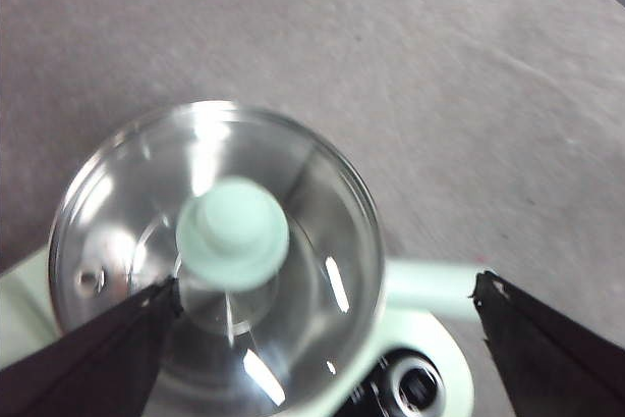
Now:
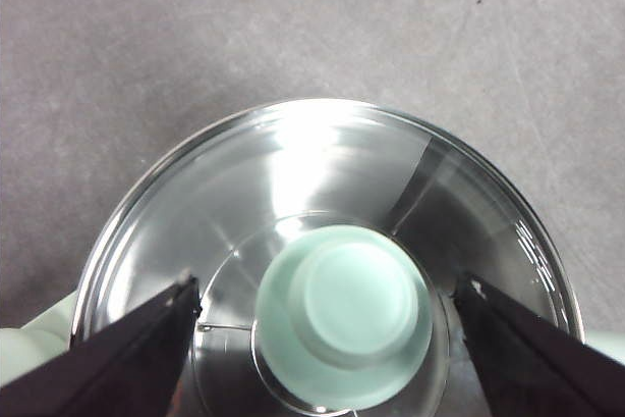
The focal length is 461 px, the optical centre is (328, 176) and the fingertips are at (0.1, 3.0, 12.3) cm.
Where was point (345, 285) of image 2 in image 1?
[230, 206]
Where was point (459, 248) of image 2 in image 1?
[322, 211]
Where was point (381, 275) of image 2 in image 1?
[251, 201]
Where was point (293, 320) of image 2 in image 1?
[200, 229]
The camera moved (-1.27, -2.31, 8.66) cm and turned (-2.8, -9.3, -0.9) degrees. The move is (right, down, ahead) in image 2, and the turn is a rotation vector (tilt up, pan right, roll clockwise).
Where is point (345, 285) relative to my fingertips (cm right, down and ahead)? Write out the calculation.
Match in image 1: (230, 206)
Lens distortion: small
With the camera's turn undone = (230, 206) rotated by (2.8, 9.3, 0.9) degrees = (306, 182)
Shift in y = 182 - 285 = -103 px
Pixels from centre = 182 - 176 = 6 px
Depth = (focal length * move down - pixels from centre * move ahead) / shift = (461 * (-2.31) - 6 * 8.66) / (-103) = (-1064.91 - 51.96) / (-103) = -1116.87 / (-103) = 10.8 cm
Right of the camera = (x - centre x) * depth / focal length = (345 - 328) * 10.8 / 461 = 0.4 cm
Down from the camera = (y - centre y) * depth / focal length = (285 - 176) * 10.8 / 461 = 2.6 cm
Offset = (right, down, depth) - fingertips = (0.4, 2.6, 10.8) - (0.1, 3.0, 12.3) = (0.3, -0.4, -1.5) cm
Would the fingertips close on that exact spot? yes
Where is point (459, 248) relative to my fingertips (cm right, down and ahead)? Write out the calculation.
Match in image 1: (322, 211)
Lens distortion: small
With the camera's turn undone = (322, 211) rotated by (2.8, 9.3, 0.9) degrees = (397, 189)
Shift in x = 397 - 459 = -62 px
Pixels from centre = 397 - 328 = 69 px
Depth = (focal length * move right - pixels from centre * move ahead) / shift = (461 * (-1.27) - 69 * 8.66) / (-62) = (-585.47 - 597.54) / (-62) = -1183.01 / (-62) = 19.1 cm
Right of the camera = (x - centre x) * depth / focal length = (459 - 328) * 19.1 / 461 = 5.4 cm
Down from the camera = (y - centre y) * depth / focal length = (248 - 176) * 19.1 / 461 = 3.0 cm
Offset = (right, down, depth) - fingertips = (5.4, 3.0, 19.1) - (0.1, 3.0, 12.3) = (5.3, 0.0, 6.8) cm
Would the fingertips close on that exact spot? no
